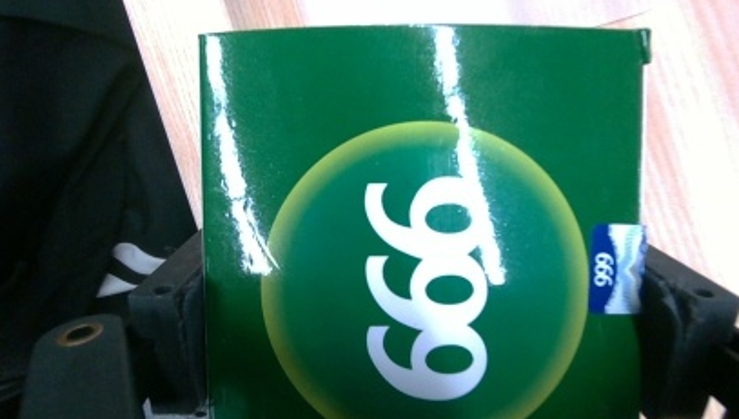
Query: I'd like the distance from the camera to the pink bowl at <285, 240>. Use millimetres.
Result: I can't spot any pink bowl.
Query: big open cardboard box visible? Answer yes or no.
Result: No
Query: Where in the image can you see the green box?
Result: <423, 231>
